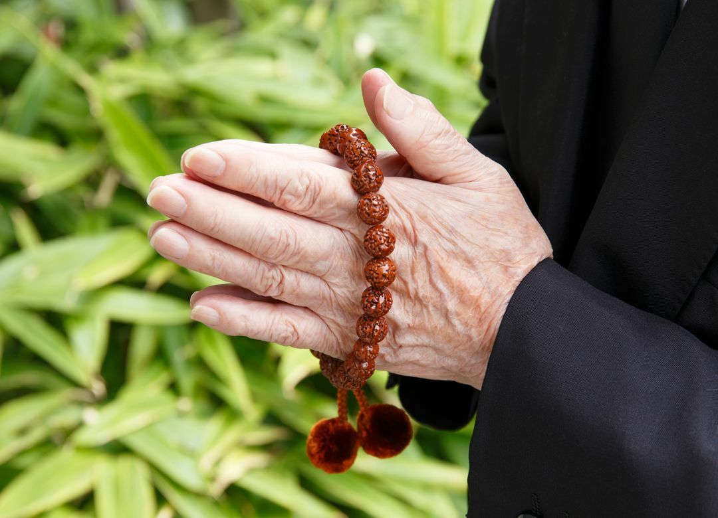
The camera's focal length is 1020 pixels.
The red tassel at pixel x=333, y=440 — real length in millimeters? Digits only.
=> 40
The beaded bracelet — real length in millimeters? Digits only.
=> 143
Please work out how wide the red tassel at pixel x=333, y=440 is. Give it in millimeters. Digits only.
=> 24
In this picture, how far from the camera is the beaded bracelet in millimeters? Digits only.
=> 428
Find the distance between the red tassel at pixel x=333, y=440 and the camera. Give it in millimeters. Digits only.
=> 478
